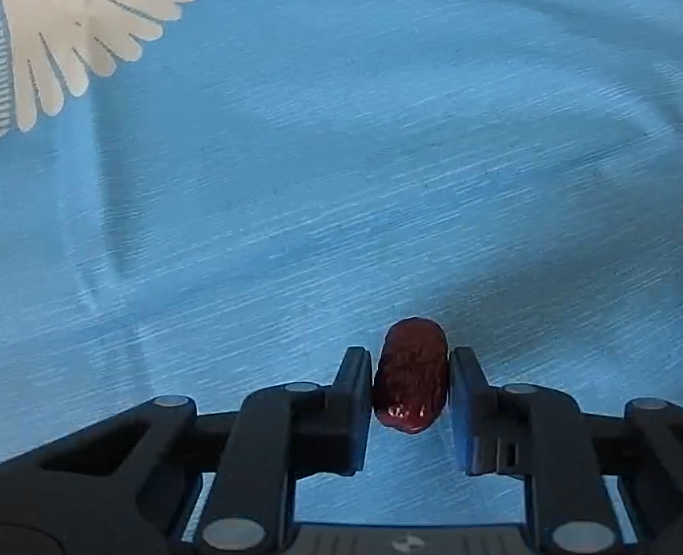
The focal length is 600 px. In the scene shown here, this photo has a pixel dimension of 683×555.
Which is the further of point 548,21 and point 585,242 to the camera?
point 548,21

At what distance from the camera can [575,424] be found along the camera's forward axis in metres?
0.09

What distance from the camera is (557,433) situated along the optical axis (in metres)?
0.09

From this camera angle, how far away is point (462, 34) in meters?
0.24

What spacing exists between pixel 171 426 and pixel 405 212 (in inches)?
5.15

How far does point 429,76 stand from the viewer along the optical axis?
228 mm

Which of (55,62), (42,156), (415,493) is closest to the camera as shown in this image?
(415,493)

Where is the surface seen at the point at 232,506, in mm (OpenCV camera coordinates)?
(-14, 29, 71)

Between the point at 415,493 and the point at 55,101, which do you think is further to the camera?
the point at 55,101

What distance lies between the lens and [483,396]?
0.11 m

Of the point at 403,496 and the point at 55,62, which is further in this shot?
the point at 55,62

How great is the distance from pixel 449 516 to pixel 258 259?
0.10m

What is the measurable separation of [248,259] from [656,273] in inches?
5.56

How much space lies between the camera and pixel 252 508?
0.230 feet

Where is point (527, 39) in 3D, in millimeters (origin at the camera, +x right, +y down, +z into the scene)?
(79, -102, 234)

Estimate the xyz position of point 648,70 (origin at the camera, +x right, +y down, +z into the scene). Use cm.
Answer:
(13.3, -8.9, 22.5)

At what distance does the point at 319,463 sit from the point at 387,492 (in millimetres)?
71

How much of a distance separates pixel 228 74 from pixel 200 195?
5.9 centimetres

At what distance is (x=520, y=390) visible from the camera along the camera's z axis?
10.5cm

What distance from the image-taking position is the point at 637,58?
0.747ft

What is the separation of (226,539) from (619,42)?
256 millimetres

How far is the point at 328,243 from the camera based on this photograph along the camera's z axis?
7.90 inches

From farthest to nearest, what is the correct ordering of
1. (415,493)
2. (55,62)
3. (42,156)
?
1. (55,62)
2. (42,156)
3. (415,493)
